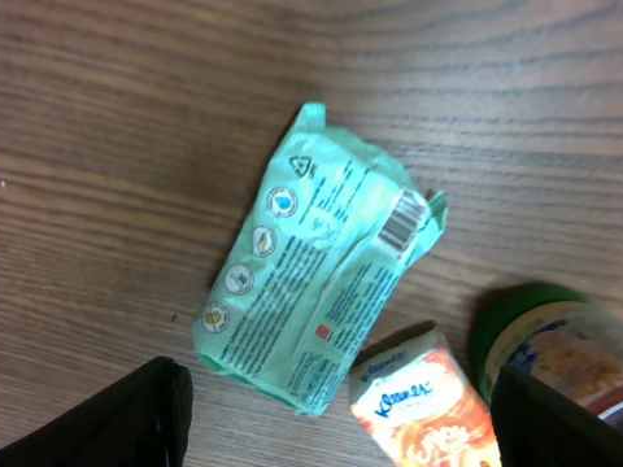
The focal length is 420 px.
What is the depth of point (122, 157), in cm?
19.2
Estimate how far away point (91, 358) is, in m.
0.215
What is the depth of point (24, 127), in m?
0.189
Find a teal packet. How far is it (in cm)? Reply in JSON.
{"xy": [343, 225], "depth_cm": 17.7}
